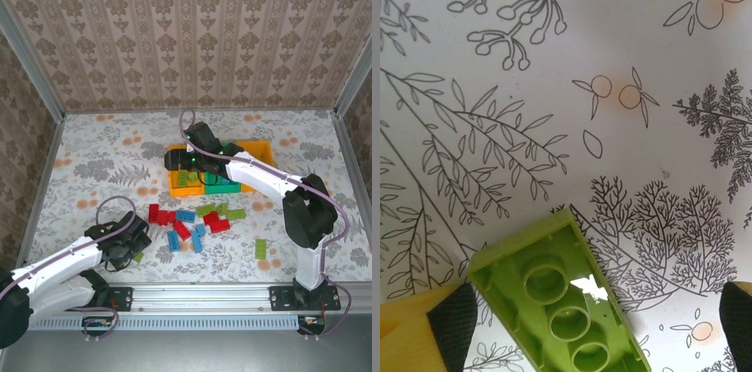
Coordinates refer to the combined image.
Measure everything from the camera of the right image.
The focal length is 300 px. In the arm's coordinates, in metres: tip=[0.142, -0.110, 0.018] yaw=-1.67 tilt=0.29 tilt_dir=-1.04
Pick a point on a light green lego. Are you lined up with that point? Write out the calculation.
Light green lego: pixel (562, 303)
Spot straight below the gripper: (595, 290)
Offset right in the picture ~ -0.011 m
Offset up in the picture ~ 0.000 m
Picture right, in the arm's axes = (cos(yaw), sin(yaw)) = (cos(-1.67), sin(-1.67)) = (-0.099, -0.995)
Picture up, in the arm's axes = (-sin(yaw), cos(yaw)) = (0.995, -0.099)
Move = offset right * picture right + offset up * picture up = -0.011 * (-0.099, -0.995) + 0.000 * (0.995, -0.099) = (0.001, 0.011) m
Target = tip + move = (0.142, -0.110) + (0.001, 0.011) = (0.143, -0.099) m
Distance to move = sqrt(0.001**2 + 0.011**2) = 0.011 m
Lined up (within 0.02 m)? 0.011 < 0.02, so yes
